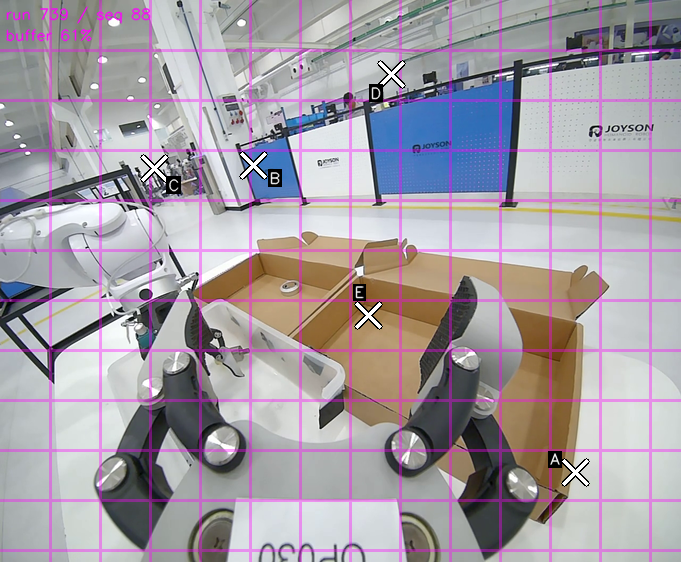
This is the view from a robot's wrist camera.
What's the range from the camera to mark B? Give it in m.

4.12 m

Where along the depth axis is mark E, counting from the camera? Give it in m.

0.49 m

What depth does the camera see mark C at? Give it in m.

4.92 m

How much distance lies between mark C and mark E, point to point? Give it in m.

5.99 m

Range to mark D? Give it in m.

4.71 m

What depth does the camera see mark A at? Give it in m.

0.22 m

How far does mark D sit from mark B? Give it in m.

3.16 m

